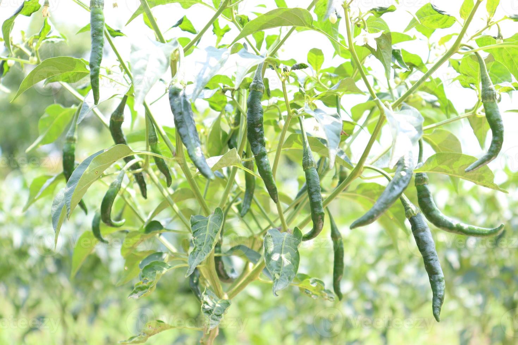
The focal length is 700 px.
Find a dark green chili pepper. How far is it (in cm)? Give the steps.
Position in the image: (259, 132)
Endpoints: (258, 65), (273, 201)
Span in pixels = sqrt((273 - 258)^2 + (201 - 65)^2) = 137 px
Physical span: about 11.0 cm
Distance = focal length * physical span / span in pixels = 700 * 11.0 / 137 = 56.2 cm
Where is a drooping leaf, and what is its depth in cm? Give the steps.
Position in the image: (458, 168)
Endpoints: (427, 159), (506, 191)
Span in pixels = sqrt((506 - 427)^2 + (191 - 159)^2) = 85 px
Physical span: about 7.0 cm
Distance = focal length * physical span / span in pixels = 700 * 7.0 / 85 = 57.6 cm
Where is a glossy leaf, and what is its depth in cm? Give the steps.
Position in the image: (282, 256)
Endpoints: (276, 295), (283, 232)
Span in pixels = sqrt((283 - 276)^2 + (295 - 232)^2) = 63 px
Physical span: about 4.9 cm
Distance = focal length * physical span / span in pixels = 700 * 4.9 / 63 = 54.4 cm
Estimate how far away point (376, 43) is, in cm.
56.8
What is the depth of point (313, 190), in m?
0.55
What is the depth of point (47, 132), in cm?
77.0
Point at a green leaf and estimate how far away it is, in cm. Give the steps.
Position in the image: (84, 182)
Endpoints: (53, 226), (119, 144)
Span in pixels = sqrt((119 - 53)^2 + (226 - 144)^2) = 105 px
Physical span: about 8.3 cm
Distance = focal length * physical span / span in pixels = 700 * 8.3 / 105 = 55.3 cm
